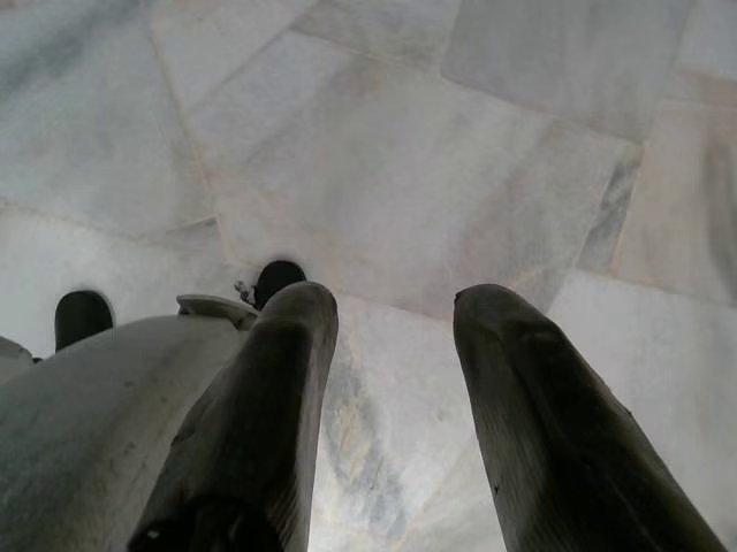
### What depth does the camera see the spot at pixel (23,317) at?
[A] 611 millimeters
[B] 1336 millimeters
[A]

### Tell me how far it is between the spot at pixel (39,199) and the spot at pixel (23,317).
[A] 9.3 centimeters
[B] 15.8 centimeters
[B]

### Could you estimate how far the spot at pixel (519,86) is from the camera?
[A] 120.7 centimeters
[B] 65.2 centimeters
[B]

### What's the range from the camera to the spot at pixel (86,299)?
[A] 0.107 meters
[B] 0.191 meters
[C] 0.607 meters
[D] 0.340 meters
[C]

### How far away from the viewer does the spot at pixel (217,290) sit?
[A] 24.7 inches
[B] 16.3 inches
[A]

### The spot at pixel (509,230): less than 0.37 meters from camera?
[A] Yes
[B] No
[B]

